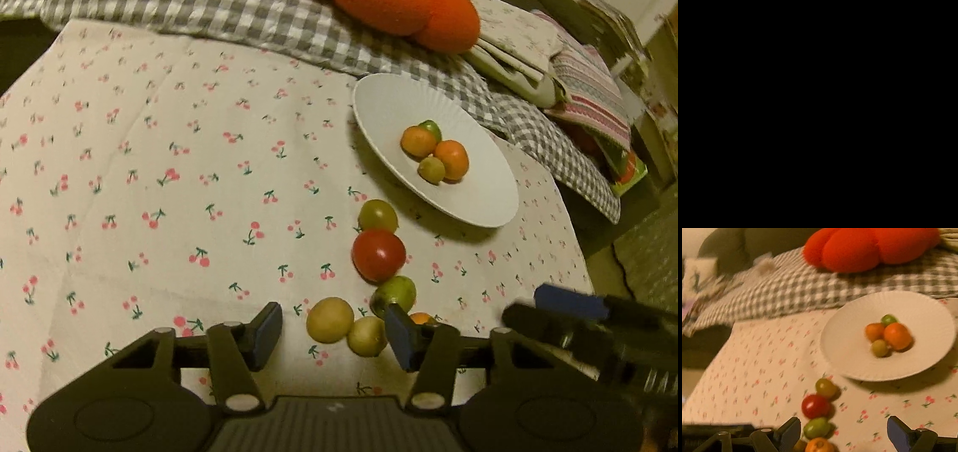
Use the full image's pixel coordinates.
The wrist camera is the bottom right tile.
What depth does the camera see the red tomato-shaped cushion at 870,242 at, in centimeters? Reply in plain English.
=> The red tomato-shaped cushion at 870,242 appears at a camera distance of 37.0 cm.
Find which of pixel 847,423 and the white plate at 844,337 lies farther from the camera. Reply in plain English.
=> Comparing the white plate at 844,337 and pixel 847,423, the more distant object is the white plate at 844,337.
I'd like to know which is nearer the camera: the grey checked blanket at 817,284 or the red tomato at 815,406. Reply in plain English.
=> In the depth comparison of the grey checked blanket at 817,284 and the red tomato at 815,406, the closer one is the red tomato.
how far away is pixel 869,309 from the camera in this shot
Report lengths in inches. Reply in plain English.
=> Relative to the camera, pixel 869,309 sits at a depth of 14.4 in.
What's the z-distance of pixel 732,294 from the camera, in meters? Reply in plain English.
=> Pixel 732,294 lies at roughly 0.719 m from the camera.
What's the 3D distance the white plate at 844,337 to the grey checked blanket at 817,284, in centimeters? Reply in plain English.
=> The straight-line distance between the white plate at 844,337 and the grey checked blanket at 817,284 is 20.1 cm.
